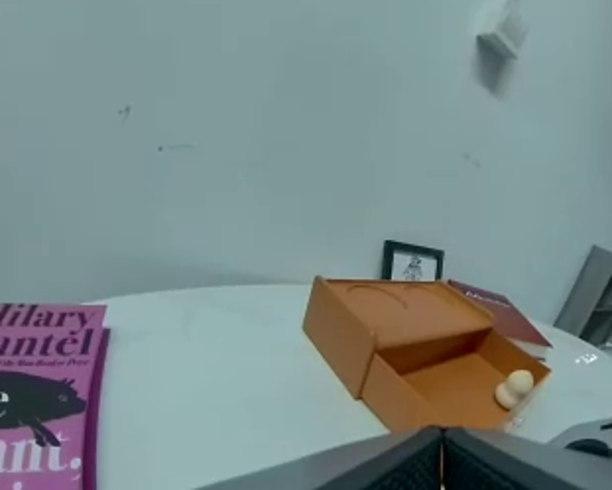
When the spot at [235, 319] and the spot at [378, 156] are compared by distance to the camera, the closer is the spot at [235, 319].
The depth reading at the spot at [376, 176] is 511mm.
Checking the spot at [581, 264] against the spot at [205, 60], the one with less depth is the spot at [205, 60].
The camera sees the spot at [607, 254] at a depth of 813mm.
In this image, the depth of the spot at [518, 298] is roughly 798mm.
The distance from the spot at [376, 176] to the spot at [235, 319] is 322mm.
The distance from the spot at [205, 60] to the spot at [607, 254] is 1455mm.
